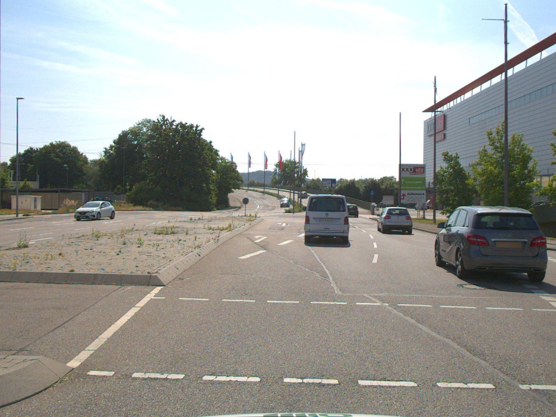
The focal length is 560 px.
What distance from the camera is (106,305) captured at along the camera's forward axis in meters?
8.14

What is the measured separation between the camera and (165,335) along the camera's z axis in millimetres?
6487

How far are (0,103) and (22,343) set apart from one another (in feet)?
217

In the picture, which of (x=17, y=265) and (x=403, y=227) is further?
(x=403, y=227)

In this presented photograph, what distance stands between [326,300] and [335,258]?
23.6 feet

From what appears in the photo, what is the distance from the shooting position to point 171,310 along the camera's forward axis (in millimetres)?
7832

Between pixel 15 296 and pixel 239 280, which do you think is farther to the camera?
pixel 239 280

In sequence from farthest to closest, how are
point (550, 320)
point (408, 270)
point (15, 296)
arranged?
1. point (408, 270)
2. point (15, 296)
3. point (550, 320)

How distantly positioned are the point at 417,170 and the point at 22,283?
5752 cm

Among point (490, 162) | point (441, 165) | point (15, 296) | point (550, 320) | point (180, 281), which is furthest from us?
point (441, 165)

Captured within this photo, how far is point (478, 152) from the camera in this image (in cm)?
4429

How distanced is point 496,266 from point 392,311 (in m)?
3.53

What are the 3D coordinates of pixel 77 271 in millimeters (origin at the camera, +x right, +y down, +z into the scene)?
(-3777, 1134, 10585)

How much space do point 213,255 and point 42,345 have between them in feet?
34.9

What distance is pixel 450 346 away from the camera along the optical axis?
6.13 m

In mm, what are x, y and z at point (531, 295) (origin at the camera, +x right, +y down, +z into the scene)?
(4576, 1497, 10119)

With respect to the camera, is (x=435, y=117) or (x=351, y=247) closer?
(x=351, y=247)

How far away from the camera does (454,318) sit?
780 cm

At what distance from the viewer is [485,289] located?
10.7 meters

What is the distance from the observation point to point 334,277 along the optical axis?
11806mm

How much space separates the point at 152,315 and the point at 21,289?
297cm

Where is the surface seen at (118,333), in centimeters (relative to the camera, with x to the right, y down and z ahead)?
(-184, 138, 649)

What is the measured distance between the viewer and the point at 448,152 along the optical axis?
54.9 metres
